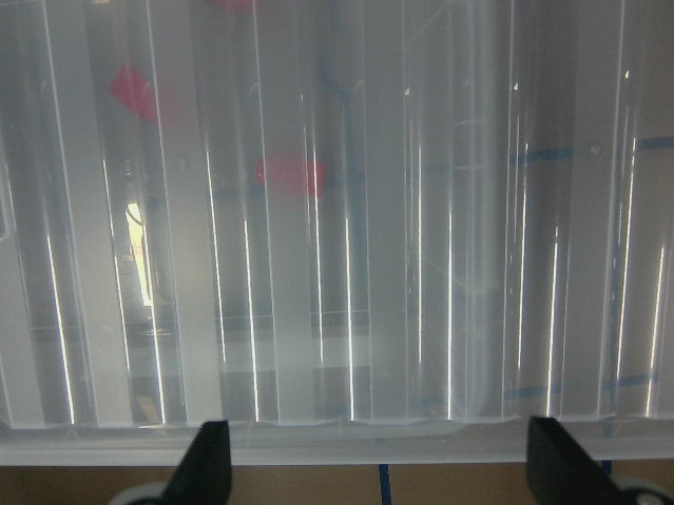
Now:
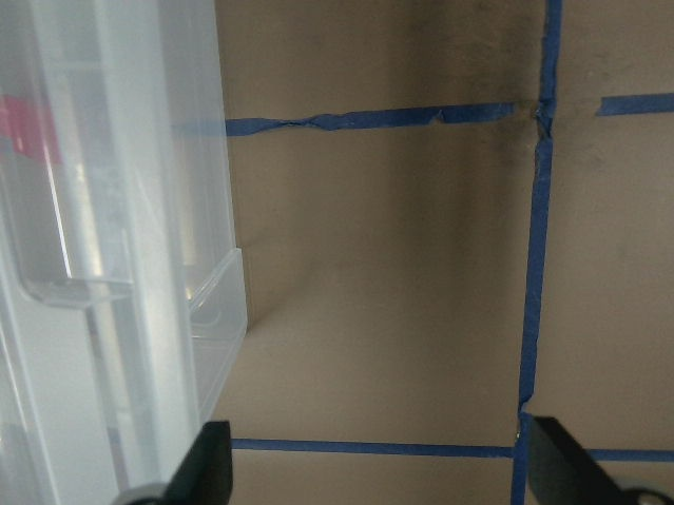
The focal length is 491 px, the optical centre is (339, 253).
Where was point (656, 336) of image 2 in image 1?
out of view
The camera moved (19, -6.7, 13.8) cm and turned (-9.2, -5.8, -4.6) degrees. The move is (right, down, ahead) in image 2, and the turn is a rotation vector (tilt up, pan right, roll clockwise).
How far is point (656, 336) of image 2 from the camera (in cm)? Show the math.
Match in image 1: out of view, so can't triangulate
Depth ≈ 31.2 cm
